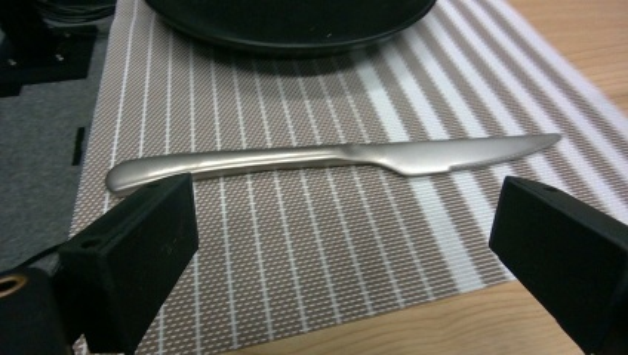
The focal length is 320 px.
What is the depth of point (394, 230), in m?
0.141
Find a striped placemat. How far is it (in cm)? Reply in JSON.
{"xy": [311, 244], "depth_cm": 13.5}
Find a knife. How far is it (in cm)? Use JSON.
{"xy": [326, 159], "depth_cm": 15.4}
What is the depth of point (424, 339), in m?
0.117
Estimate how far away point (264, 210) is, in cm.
14.3
